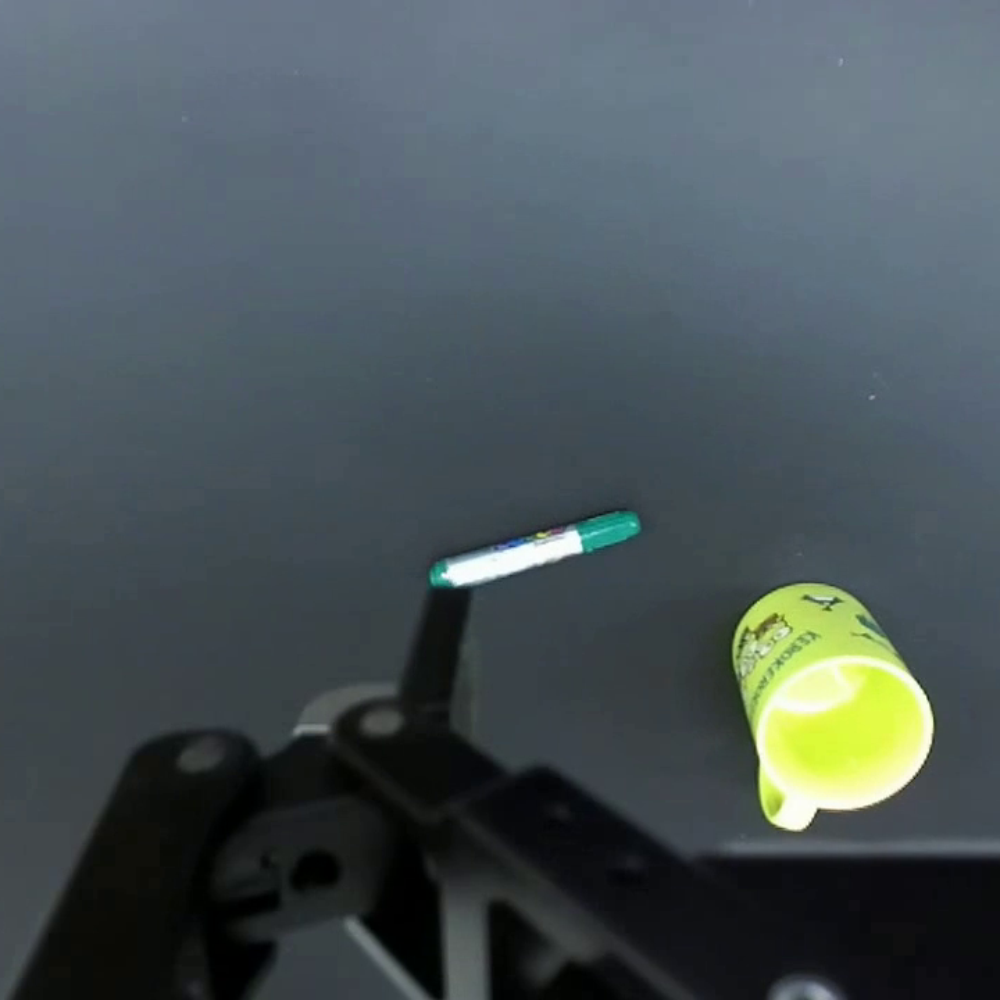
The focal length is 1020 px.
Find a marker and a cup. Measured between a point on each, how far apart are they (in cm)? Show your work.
Marker: pixel (488, 564), depth: about 56.2 cm
Cup: pixel (840, 717), depth: about 56.9 cm
Gap across the image: about 21.4 cm
Depth gap = 56.9 - 56.2 = 0.7 cm
Total distance = sqrt(gap across the image^2 + depth gap^2) = sqrt(21.4^2 + 0.7^2) = 21.4 cm
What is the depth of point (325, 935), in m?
0.663
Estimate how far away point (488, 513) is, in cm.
57.0
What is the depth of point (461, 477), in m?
0.564
